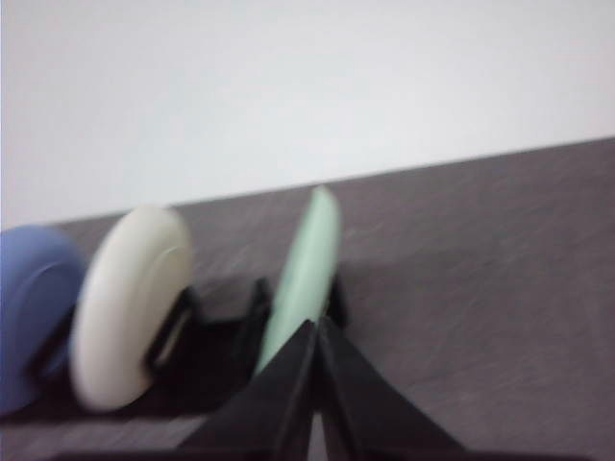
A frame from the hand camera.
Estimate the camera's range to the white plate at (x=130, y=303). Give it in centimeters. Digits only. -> 35.8
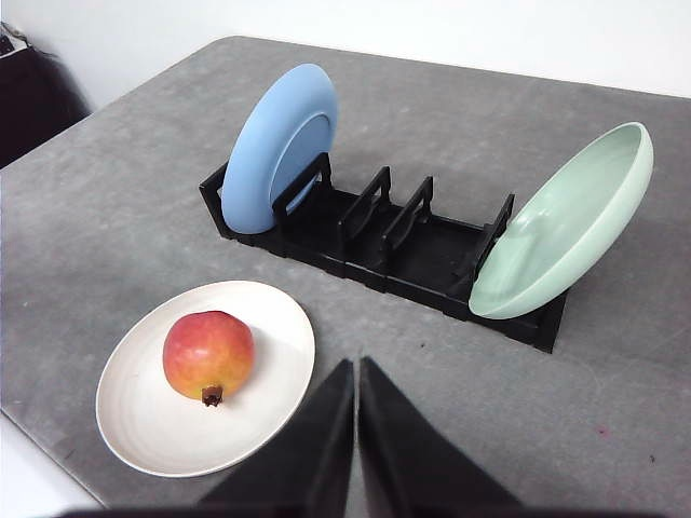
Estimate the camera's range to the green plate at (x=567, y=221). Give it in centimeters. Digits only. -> 45.8
